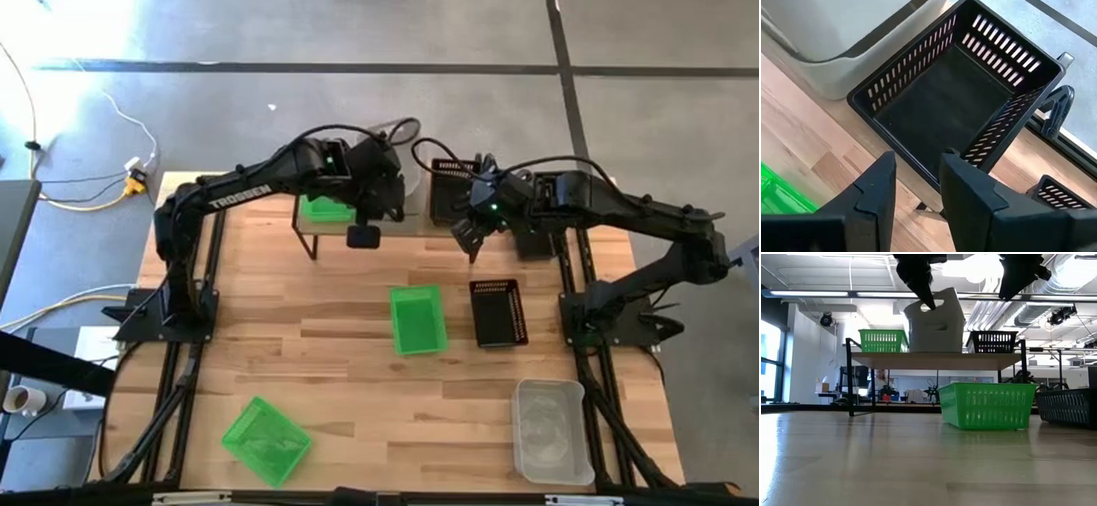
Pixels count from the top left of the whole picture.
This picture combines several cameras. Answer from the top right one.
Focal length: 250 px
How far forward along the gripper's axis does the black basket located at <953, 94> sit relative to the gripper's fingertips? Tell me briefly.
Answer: 14.8 cm or so.
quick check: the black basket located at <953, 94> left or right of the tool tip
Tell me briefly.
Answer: Right, as far as I can tell.
